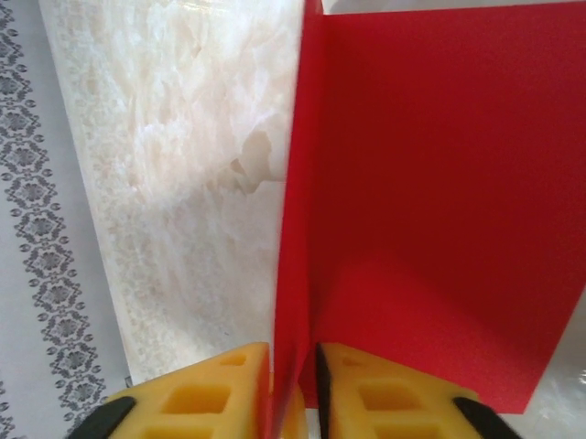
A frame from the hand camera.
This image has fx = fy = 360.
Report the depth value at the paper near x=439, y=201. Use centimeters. Its depth is about 10.3 centimeters.
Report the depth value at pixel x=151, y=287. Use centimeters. Its depth is about 38.0 centimeters.
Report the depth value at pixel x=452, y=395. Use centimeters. Its depth is about 6.4 centimeters.
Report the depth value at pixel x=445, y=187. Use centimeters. Its depth is about 10.1 centimeters.
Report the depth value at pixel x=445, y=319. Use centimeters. Its depth is about 10.8 centimeters.
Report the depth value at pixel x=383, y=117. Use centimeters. Its depth is about 10.8 centimeters.
